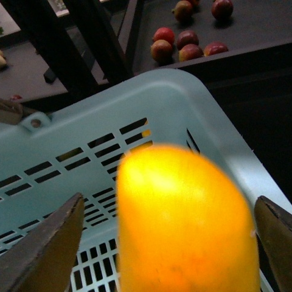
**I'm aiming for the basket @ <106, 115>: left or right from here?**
left

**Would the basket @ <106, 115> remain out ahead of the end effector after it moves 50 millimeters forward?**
yes

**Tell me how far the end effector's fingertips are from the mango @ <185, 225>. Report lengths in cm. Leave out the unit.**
1.5

